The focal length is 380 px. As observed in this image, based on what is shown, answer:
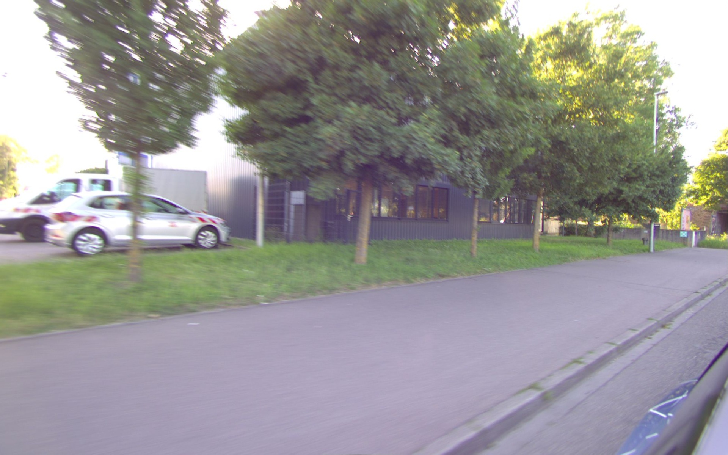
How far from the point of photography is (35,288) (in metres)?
4.97

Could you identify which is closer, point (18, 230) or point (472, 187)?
point (472, 187)

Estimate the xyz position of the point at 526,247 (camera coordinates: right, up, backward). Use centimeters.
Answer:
(667, -92, -1501)

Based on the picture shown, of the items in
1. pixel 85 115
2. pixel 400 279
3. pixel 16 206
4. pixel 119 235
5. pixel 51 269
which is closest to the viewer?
pixel 85 115

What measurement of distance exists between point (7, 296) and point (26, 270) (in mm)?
1278

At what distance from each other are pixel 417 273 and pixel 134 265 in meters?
5.69

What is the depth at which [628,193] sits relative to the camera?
17.9 metres

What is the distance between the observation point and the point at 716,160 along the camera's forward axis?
3927 centimetres

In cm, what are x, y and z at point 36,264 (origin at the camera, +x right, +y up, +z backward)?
(-545, -67, -635)

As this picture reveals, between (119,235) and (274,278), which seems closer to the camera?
(274,278)

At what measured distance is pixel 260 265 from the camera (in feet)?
25.7

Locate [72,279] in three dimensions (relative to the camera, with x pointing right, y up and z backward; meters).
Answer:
(-4.19, -0.80, -5.52)

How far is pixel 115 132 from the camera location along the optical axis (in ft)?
17.2

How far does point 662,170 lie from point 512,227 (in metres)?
8.19

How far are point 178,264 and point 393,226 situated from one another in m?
11.1

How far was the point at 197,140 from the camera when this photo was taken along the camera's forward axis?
5.88 m

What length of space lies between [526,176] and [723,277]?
19.8 feet

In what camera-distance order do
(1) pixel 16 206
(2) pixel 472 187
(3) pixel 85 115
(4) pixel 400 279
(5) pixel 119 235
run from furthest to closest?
1. (1) pixel 16 206
2. (2) pixel 472 187
3. (5) pixel 119 235
4. (4) pixel 400 279
5. (3) pixel 85 115

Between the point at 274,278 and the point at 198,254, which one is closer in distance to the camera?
the point at 274,278

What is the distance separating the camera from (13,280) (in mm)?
5254

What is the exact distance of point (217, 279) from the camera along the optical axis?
6302 millimetres

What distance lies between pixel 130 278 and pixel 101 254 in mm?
2234

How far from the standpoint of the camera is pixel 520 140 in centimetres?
1107
